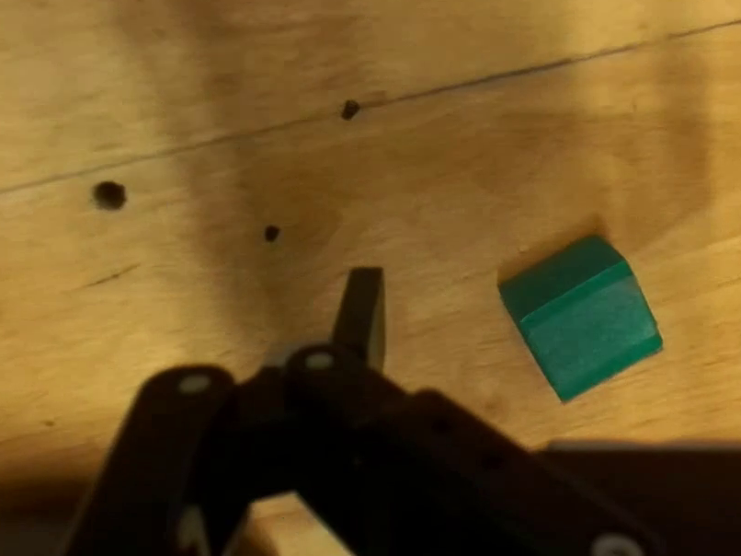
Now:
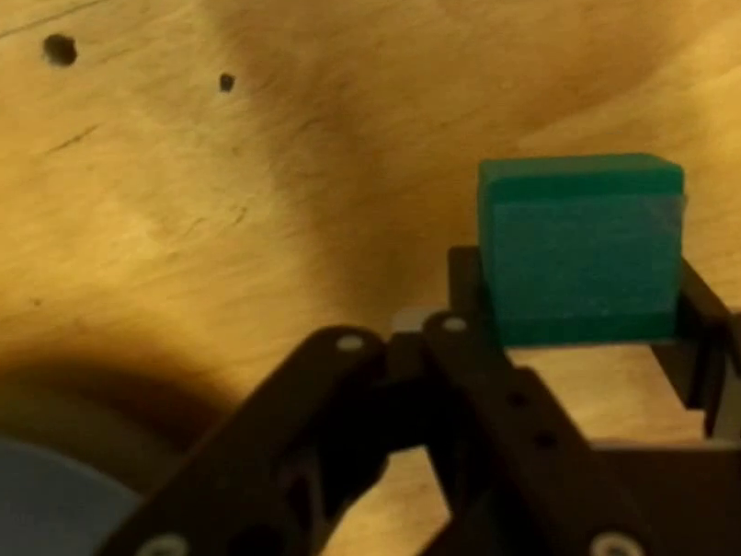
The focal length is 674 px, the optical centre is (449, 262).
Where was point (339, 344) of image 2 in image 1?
on the gripper
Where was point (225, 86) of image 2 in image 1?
[270, 237]
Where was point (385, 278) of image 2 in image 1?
hidden
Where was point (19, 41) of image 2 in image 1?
[68, 186]
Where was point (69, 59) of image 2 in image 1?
[117, 204]
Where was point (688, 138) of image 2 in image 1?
[669, 297]
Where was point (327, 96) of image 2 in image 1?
[365, 249]
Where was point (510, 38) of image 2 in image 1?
[533, 210]
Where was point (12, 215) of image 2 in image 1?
[37, 344]
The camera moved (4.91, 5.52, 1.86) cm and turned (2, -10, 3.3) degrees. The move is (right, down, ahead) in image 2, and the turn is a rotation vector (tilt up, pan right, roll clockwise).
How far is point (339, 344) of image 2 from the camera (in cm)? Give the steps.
In image 1: it moves with the camera, so can't triangulate
Depth ≈ 12.0 cm
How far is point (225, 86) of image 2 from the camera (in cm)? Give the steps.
In image 1: (270, 237)
Lens distortion: small
Corrected for the turn = (270, 237) rotated by (-2, 10, -3.3) degrees = (391, 268)
Shift in y = 268 - 86 = 182 px
Pixels from centre = 268 - 262 = 6 px
Depth = (focal length · move down - pixels from centre · move ahead) / shift = (674 · 5.52 - 6 · 1.86) / 182 = (3720.48 - 11.16) / 182 = 3709.32 / 182 = 20.4 cm
